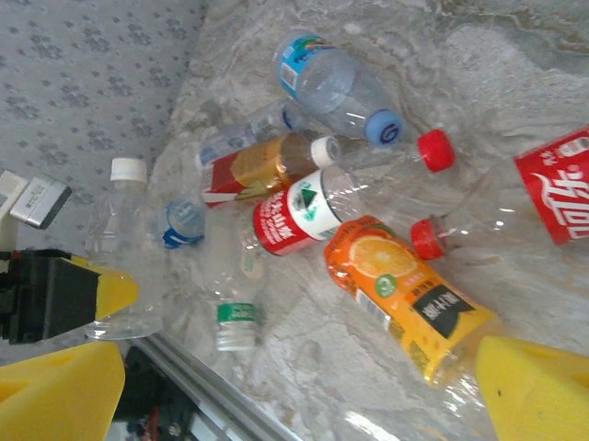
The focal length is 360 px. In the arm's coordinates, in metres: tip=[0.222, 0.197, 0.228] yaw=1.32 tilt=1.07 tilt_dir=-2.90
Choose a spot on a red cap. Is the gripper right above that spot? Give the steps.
Red cap: pixel (436, 151)
Spot straight below the gripper: (507, 371)
Gap right in the picture ~ -0.001 m
Gap up in the picture ~ 0.154 m
Picture right, in the arm's axes = (cos(yaw), sin(yaw)) = (cos(1.32), sin(1.32)) = (0.248, 0.969)
Picture up, in the arm's axes = (-sin(yaw), cos(yaw)) = (-0.969, 0.248)
Move = gap right * picture right + gap up * picture up = -0.001 * (0.248, 0.969) + 0.154 * (-0.969, 0.248) = (-0.149, 0.037) m
Goal = tip + move = (0.222, 0.197) + (-0.149, 0.037) = (0.073, 0.234) m
Length of the move = sqrt((-0.149)**2 + 0.037**2) = 0.154 m
Lined up (within 0.02 m)? 0.154 >= 0.02, so no
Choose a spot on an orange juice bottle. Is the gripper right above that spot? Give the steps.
Orange juice bottle: pixel (438, 325)
Spot straight below the gripper: (507, 371)
Gap right in the picture ~ -0.018 m
Gap up in the picture ~ 0.026 m
Picture right, in the arm's axes = (cos(yaw), sin(yaw)) = (cos(1.32), sin(1.32)) = (0.248, 0.969)
Picture up, in the arm's axes = (-sin(yaw), cos(yaw)) = (-0.969, 0.248)
Move = gap right * picture right + gap up * picture up = -0.018 * (0.248, 0.969) + 0.026 * (-0.969, 0.248) = (-0.030, -0.011) m
Goal = tip + move = (0.222, 0.197) + (-0.030, -0.011) = (0.192, 0.186) m
Length of the move = sqrt((-0.030)**2 + (-0.011)**2) = 0.032 m
Lined up (within 0.02 m)? 0.032 >= 0.02, so no
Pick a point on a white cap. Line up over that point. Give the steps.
White cap: pixel (326, 151)
Spot straight below the gripper: (507, 371)
Gap right in the picture ~ -0.100 m
Gap up in the picture ~ 0.201 m
Picture right, in the arm's axes = (cos(yaw), sin(yaw)) = (cos(1.32), sin(1.32)) = (0.248, 0.969)
Picture up, in the arm's axes = (-sin(yaw), cos(yaw)) = (-0.969, 0.248)
Move = gap right * picture right + gap up * picture up = -0.100 * (0.248, 0.969) + 0.201 * (-0.969, 0.248) = (-0.220, -0.047) m
Goal = tip + move = (0.222, 0.197) + (-0.220, -0.047) = (0.002, 0.150) m
Length of the move = sqrt((-0.220)**2 + (-0.047)**2) = 0.225 m
Lined up to begin with (within 0.02 m)? 0.225 >= 0.02, so no
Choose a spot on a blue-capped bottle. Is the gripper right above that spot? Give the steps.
Blue-capped bottle: pixel (328, 80)
Spot straight below the gripper: (507, 371)
Gap right in the picture ~ -0.079 m
Gap up in the picture ~ 0.266 m
Picture right, in the arm's axes = (cos(yaw), sin(yaw)) = (cos(1.32), sin(1.32)) = (0.248, 0.969)
Picture up, in the arm's axes = (-sin(yaw), cos(yaw)) = (-0.969, 0.248)
Move = gap right * picture right + gap up * picture up = -0.079 * (0.248, 0.969) + 0.266 * (-0.969, 0.248) = (-0.277, -0.011) m
Goal = tip + move = (0.222, 0.197) + (-0.277, -0.011) = (-0.055, 0.186) m
Length of the move = sqrt((-0.277)**2 + (-0.011)**2) = 0.277 m
Lined up (within 0.02 m)? 0.277 >= 0.02, so no
